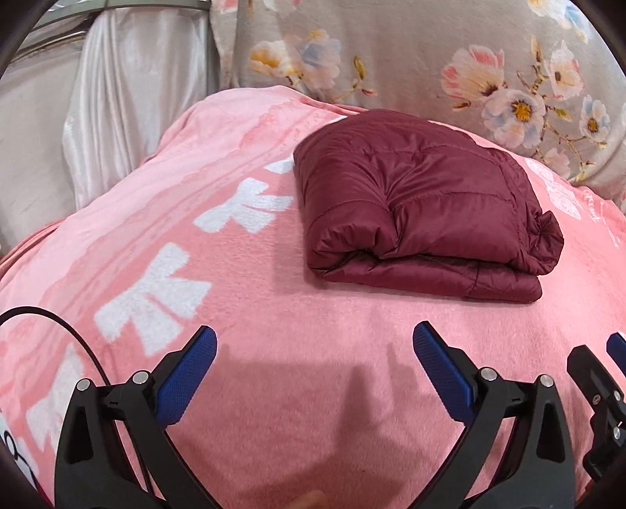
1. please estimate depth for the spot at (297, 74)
56.0cm
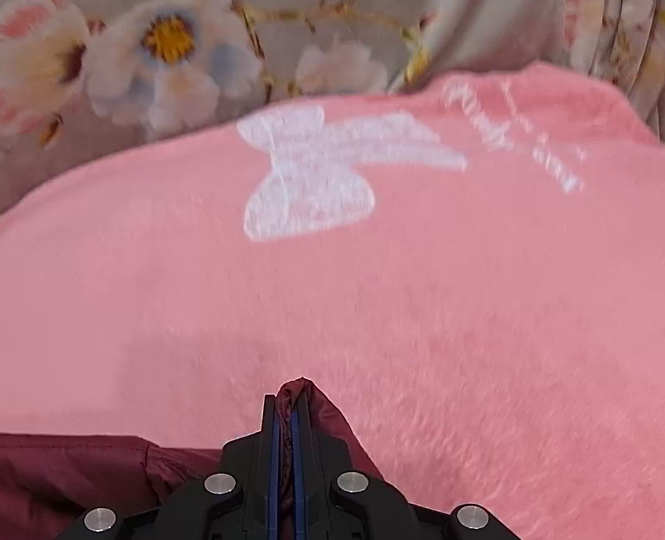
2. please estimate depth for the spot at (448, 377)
17.1cm
